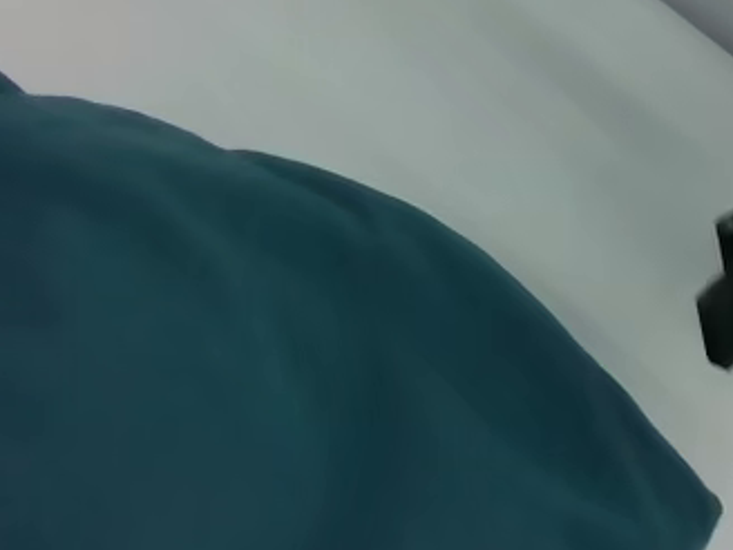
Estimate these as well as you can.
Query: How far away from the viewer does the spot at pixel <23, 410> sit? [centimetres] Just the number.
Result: 34.0
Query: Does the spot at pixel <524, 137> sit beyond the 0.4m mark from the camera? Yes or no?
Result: yes
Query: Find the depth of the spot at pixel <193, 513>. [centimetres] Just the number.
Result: 34.4
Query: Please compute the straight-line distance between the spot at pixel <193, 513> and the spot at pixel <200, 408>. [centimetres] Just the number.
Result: 3.6
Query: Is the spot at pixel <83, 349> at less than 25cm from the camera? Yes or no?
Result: no
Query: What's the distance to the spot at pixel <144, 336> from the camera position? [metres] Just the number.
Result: 0.380
